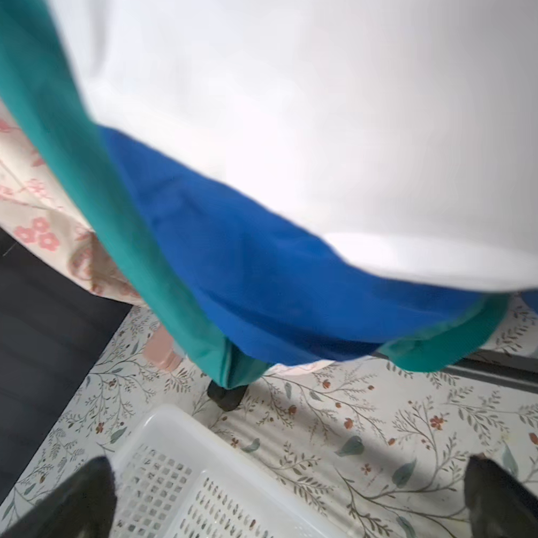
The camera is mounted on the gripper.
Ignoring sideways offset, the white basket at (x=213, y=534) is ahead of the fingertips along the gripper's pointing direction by 18.0 centimetres.
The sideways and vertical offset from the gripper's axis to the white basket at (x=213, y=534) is 9.6 centimetres to the left and 34.5 centimetres down.
